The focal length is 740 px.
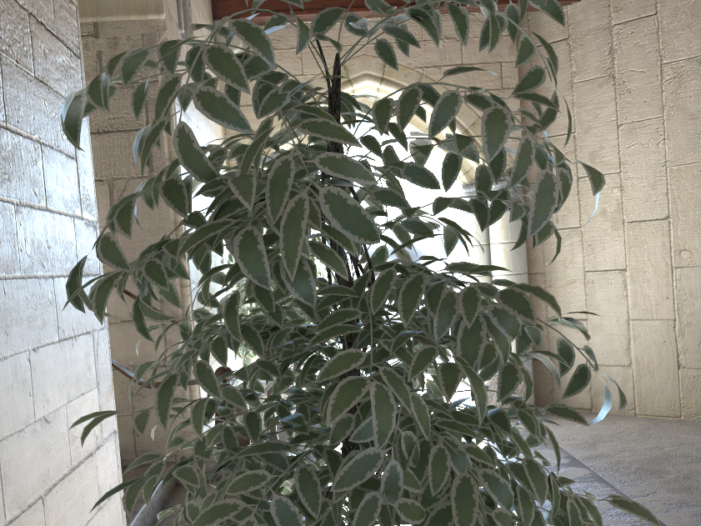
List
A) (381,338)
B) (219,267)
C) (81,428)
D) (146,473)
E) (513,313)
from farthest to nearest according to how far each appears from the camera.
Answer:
1. (81,428)
2. (219,267)
3. (146,473)
4. (381,338)
5. (513,313)

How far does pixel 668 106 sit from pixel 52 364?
4518 mm

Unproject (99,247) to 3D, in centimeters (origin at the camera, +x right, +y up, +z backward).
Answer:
(-28, 2, -85)

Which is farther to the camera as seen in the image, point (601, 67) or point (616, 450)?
point (601, 67)

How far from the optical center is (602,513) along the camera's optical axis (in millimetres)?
3281

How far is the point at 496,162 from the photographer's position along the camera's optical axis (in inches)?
40.4

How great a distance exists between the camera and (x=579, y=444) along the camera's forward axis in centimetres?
447

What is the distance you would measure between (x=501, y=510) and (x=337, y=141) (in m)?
0.46

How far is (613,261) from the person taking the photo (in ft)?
17.0

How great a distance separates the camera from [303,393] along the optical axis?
103cm

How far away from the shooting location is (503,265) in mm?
5354

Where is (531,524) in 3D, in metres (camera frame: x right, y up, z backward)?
(0.24, -0.34, -0.95)

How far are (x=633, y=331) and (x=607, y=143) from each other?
132 centimetres

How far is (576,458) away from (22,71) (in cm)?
364

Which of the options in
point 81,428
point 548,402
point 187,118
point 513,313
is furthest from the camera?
point 548,402

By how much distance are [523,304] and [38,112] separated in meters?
1.22

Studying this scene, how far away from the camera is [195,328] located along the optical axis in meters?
1.11

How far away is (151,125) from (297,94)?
21cm

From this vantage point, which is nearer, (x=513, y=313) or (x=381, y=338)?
(x=513, y=313)

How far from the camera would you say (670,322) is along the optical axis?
4.93 metres

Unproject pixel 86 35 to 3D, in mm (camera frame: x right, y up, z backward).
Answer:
(-1119, 962, -3210)

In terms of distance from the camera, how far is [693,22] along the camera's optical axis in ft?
15.7

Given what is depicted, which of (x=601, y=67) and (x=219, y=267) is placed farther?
(x=601, y=67)
